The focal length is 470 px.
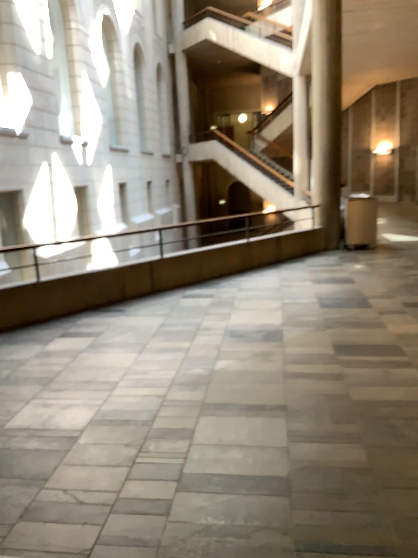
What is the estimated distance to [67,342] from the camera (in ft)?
15.8

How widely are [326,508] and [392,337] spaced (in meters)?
2.56

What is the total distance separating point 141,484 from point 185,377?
4.46 ft

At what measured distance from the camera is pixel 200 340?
470 centimetres

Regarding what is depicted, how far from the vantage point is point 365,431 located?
2922mm

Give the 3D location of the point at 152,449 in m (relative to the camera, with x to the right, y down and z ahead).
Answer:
(-0.34, 1.08, 2.87)

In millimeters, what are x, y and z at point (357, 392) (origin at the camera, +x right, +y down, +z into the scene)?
(1091, 874, 3430)

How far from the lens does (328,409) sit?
3201mm

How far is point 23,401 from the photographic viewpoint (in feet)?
11.7

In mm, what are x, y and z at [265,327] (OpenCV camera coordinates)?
(612, 574, 4977)

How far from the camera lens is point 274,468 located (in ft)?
8.58

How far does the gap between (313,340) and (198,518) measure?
2.56 metres

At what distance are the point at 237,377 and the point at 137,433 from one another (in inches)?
41.3

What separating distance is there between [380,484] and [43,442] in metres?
2.03

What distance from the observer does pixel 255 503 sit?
2350 millimetres

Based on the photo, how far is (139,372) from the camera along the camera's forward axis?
3994 mm

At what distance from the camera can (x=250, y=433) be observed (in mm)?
2973
